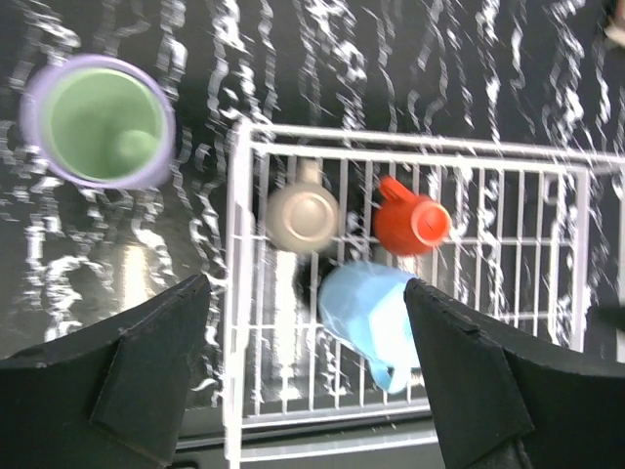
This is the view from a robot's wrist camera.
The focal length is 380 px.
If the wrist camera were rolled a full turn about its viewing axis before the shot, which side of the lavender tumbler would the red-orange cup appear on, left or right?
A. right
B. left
A
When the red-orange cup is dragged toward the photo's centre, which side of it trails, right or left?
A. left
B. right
B
